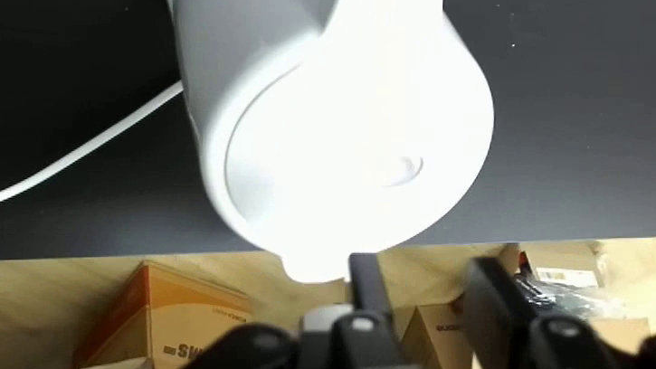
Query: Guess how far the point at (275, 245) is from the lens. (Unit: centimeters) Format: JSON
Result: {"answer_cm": 29.1}
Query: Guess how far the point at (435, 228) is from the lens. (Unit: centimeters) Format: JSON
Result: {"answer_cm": 59.0}
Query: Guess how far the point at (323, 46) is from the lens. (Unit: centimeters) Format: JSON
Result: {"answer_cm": 23.6}
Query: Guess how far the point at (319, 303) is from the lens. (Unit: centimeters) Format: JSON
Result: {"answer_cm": 183.0}
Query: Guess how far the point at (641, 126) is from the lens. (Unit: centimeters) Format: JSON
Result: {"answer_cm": 55.9}
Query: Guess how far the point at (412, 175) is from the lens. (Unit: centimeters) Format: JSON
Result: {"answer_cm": 26.8}
